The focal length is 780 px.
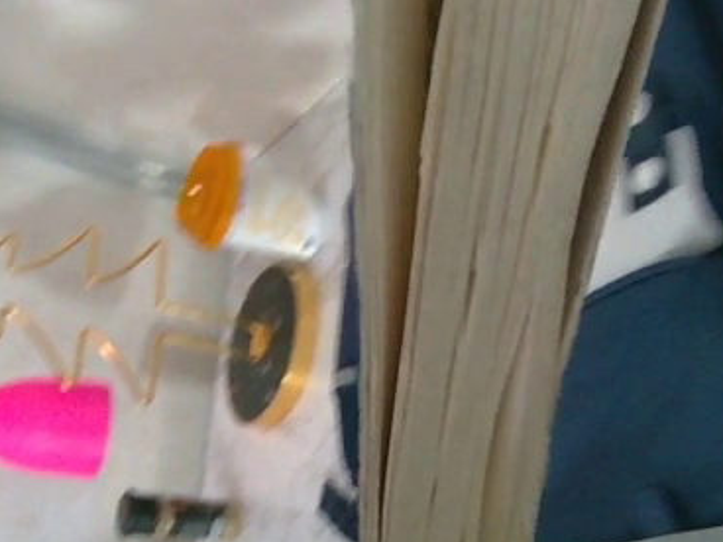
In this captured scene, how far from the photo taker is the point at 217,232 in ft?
2.167

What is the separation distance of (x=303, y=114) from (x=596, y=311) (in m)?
0.581

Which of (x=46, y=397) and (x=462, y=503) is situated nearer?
(x=462, y=503)

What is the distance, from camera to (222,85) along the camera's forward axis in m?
0.790

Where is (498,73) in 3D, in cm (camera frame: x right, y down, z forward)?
(0.8, -1.2, 4.8)

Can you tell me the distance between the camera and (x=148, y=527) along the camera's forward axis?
671 millimetres

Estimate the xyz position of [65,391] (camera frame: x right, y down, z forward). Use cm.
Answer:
(-23.7, 9.8, 62.9)

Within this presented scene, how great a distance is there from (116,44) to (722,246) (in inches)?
24.61

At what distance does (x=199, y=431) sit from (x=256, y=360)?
230 millimetres

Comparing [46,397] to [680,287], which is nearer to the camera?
[680,287]

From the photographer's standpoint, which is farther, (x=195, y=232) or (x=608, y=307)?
(x=195, y=232)

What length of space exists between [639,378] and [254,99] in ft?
2.030

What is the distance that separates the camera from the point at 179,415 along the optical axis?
899 mm

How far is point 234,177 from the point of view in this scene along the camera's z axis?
2.186 ft

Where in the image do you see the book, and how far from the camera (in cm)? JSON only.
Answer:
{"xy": [507, 250], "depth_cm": 5.0}

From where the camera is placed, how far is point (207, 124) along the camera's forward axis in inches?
34.12

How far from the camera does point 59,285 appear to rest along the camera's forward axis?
0.874 metres

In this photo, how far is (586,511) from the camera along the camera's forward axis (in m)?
0.277
